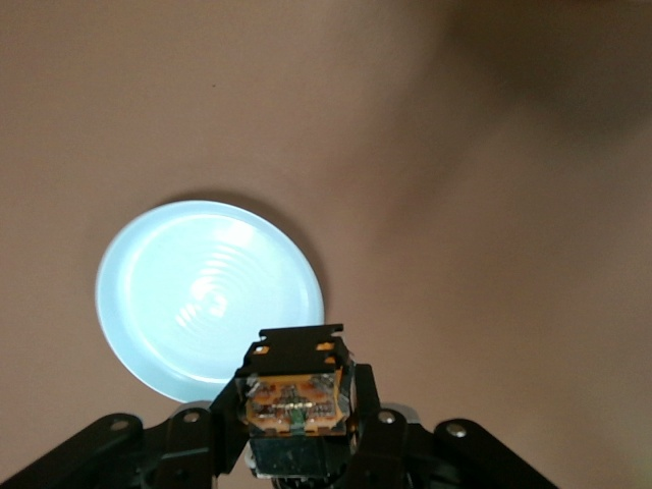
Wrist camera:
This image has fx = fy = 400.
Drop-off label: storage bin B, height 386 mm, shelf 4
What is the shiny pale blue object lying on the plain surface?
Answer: It looks like a plate or a shallow dish.
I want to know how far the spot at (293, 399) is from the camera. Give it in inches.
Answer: 4.6 inches, roughly.
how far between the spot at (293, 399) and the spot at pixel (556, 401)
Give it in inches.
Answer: About 14.0 inches apart.
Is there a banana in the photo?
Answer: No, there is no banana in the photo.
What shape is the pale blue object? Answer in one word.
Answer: Round
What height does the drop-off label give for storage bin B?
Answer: The label gives a height of 386 mm.
